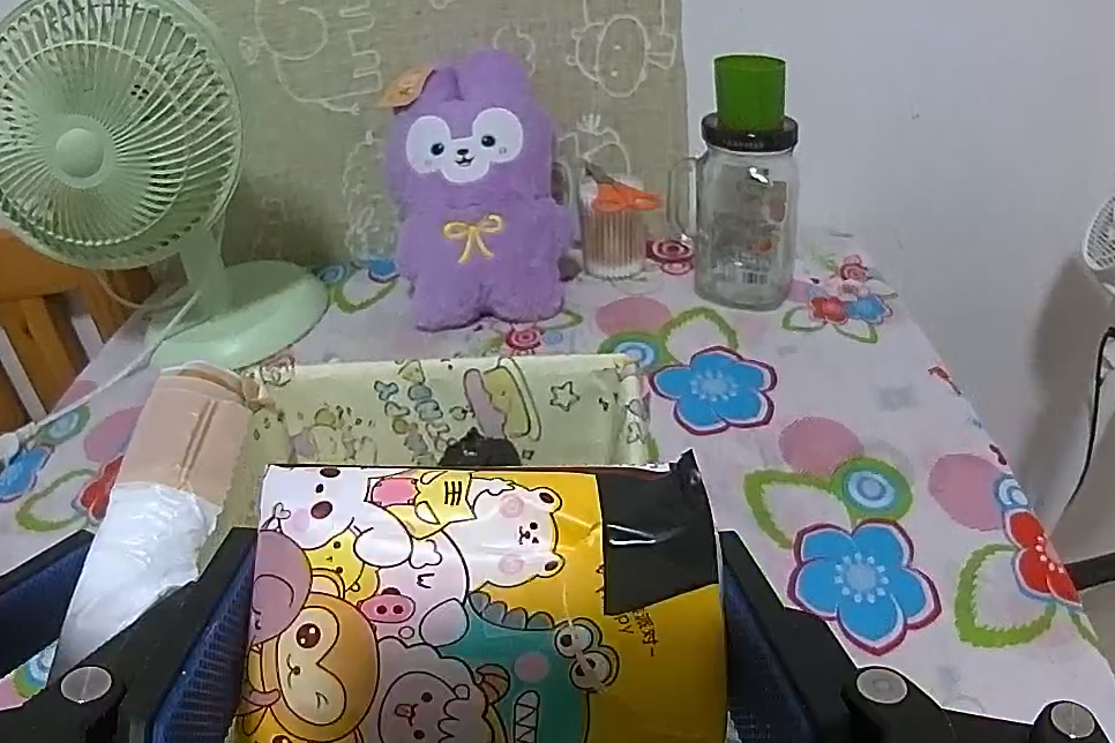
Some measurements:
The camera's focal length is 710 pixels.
The picture puts the purple plush toy at (486, 232) at a depth of 52cm.
For the purple plush toy at (486, 232), the width is 12cm.
The estimated depth of the green lid at (749, 81) from the camera is 44cm.
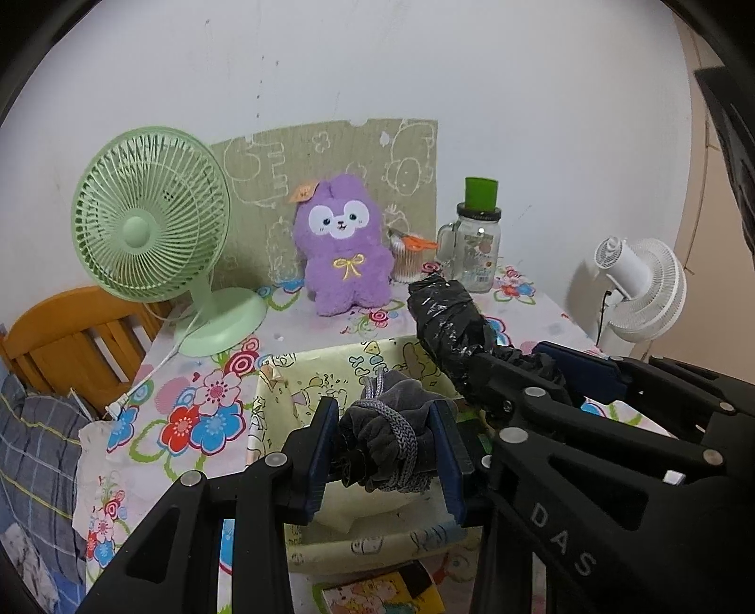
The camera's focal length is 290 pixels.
The picture puts the green desk fan at (150, 216) at a depth of 21cm.
The estimated depth of the purple plush toy at (339, 225) from the camera is 40cm.
